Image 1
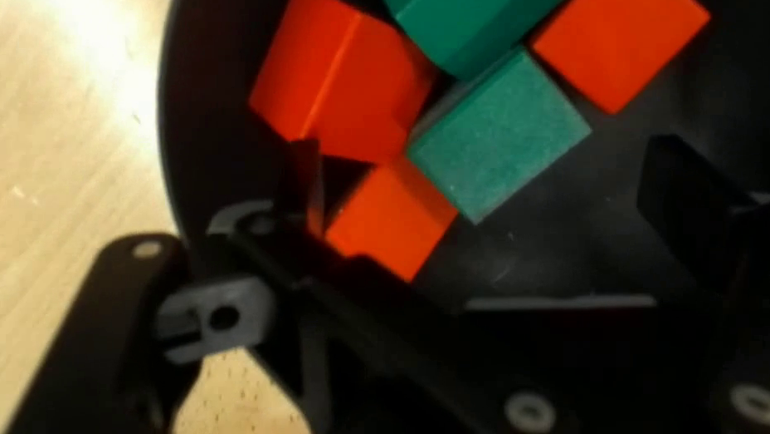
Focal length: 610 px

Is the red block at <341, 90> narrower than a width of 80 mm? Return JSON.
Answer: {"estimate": true}
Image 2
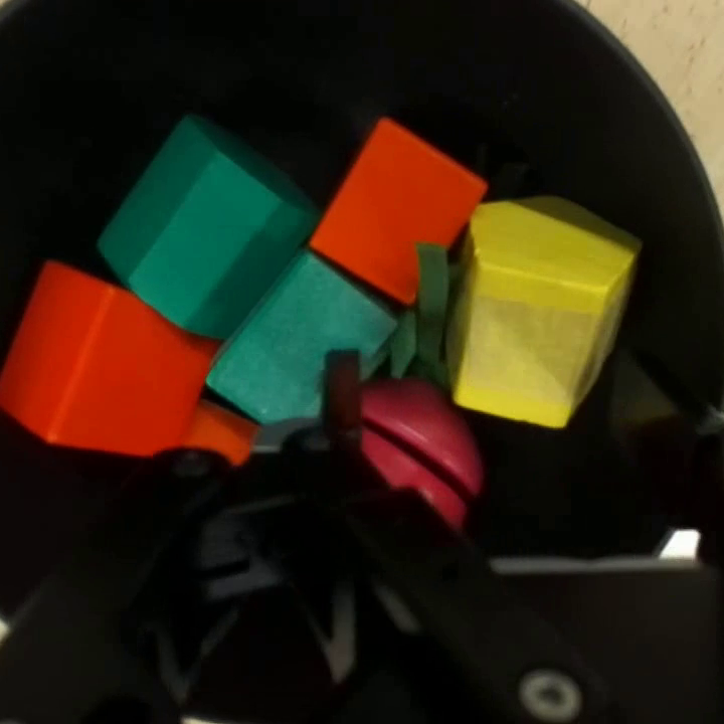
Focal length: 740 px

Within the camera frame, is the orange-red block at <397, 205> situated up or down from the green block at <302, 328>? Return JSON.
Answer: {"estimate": "up"}
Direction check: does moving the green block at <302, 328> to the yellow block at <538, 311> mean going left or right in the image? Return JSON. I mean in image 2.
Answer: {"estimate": "right"}
